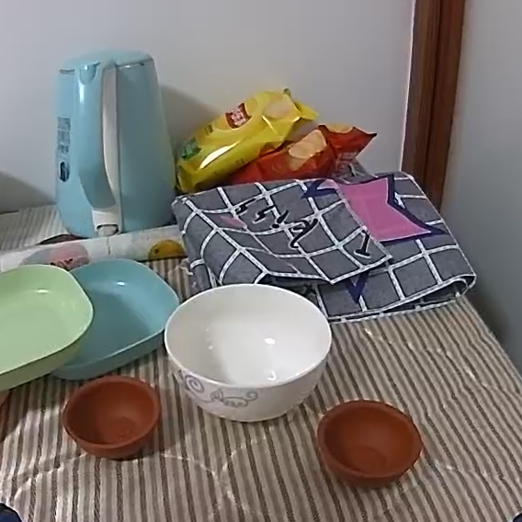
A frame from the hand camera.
The width of the white bowl near (x=246, y=348) is 116 mm.
Of the white bowl near (x=246, y=348) and the jug near (x=114, y=150), the camera is farther from the jug.
Going straight from the green plate near (x=12, y=328) to the blue plate near (x=134, y=303) covers 120 mm.
The distance from the white bowl near (x=246, y=348) to the jug near (x=114, y=150) is 272 mm.
Looking at the blue plate near (x=134, y=303) and the green plate near (x=12, y=328), what sits nearer the lens is the green plate.
